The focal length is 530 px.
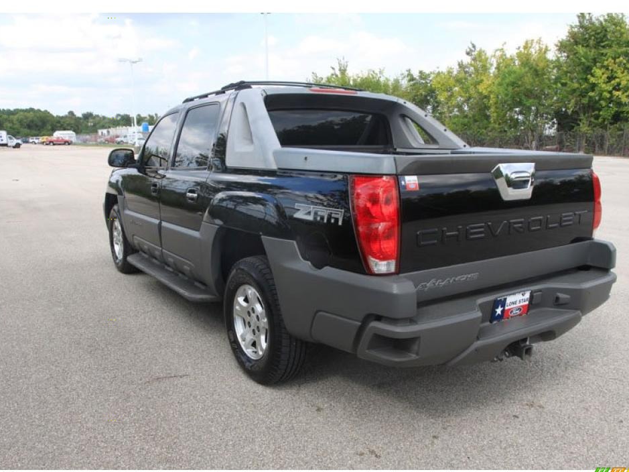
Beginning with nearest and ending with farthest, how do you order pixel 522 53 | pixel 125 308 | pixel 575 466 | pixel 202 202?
pixel 575 466, pixel 202 202, pixel 125 308, pixel 522 53

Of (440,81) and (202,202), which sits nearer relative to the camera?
(202,202)

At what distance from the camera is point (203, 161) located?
4225 mm

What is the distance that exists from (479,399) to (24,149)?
76267 mm

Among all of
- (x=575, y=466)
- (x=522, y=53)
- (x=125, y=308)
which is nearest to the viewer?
(x=575, y=466)

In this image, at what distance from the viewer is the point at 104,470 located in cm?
265

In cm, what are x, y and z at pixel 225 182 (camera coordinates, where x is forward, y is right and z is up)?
(371, -62, 37)

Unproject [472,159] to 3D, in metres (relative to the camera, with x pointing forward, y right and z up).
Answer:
(2.84, 0.84, 0.41)

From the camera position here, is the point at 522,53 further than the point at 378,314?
Yes

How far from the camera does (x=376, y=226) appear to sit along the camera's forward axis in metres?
2.63

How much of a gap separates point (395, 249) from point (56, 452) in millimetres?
2050

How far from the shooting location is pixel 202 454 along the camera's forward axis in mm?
2757

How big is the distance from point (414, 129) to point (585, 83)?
1512 inches

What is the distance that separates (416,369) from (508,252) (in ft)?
3.67

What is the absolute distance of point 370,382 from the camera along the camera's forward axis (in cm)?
355

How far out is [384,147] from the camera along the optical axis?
463 centimetres

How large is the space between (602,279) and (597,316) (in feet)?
5.19

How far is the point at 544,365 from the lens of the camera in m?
3.76

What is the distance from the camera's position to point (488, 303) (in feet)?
9.60

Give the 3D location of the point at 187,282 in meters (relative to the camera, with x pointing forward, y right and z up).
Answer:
(4.62, -1.10, -0.40)

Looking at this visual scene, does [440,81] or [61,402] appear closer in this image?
[61,402]

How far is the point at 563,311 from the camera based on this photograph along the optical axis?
3.22m

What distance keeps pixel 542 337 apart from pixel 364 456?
4.19ft
